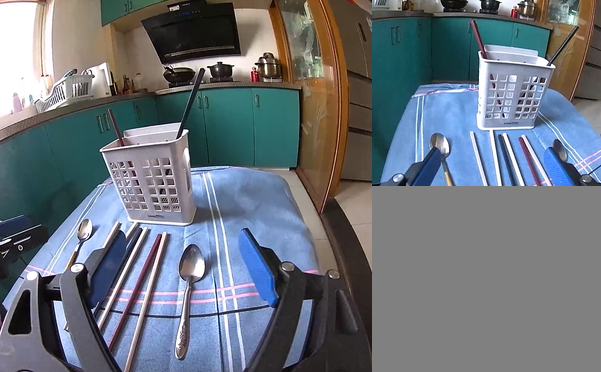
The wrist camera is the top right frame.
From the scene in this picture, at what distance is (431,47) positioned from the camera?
1.402 metres

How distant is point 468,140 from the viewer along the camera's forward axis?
281 millimetres

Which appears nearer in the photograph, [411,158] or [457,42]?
[411,158]

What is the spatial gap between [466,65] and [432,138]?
53.57 inches

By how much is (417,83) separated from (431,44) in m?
0.503

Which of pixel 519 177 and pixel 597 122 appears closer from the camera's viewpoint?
pixel 519 177

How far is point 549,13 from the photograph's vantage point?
1.506m

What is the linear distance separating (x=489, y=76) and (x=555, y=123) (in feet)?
0.748

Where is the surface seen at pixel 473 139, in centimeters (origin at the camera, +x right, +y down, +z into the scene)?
(-2.6, 9.2, 28.2)

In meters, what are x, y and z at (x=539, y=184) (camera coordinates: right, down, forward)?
(0.087, 0.151, 0.196)

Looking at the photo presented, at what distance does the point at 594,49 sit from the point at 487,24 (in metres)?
1.264

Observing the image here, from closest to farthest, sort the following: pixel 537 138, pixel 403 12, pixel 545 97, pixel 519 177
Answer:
pixel 519 177 < pixel 537 138 < pixel 545 97 < pixel 403 12

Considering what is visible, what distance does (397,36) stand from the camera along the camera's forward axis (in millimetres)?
705

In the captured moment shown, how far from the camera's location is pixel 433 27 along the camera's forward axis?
1318mm

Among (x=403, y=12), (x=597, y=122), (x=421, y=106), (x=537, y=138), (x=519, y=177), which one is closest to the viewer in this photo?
(x=519, y=177)

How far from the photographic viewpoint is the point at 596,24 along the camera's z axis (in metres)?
1.182

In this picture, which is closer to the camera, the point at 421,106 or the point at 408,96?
the point at 421,106

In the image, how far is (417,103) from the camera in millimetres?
371

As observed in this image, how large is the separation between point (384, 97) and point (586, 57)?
54.37 inches

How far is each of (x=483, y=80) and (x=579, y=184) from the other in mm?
222

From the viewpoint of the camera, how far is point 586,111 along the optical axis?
1.411 metres

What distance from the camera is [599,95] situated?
5.364ft

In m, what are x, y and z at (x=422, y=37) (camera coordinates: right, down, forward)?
(-0.553, -0.485, 1.115)
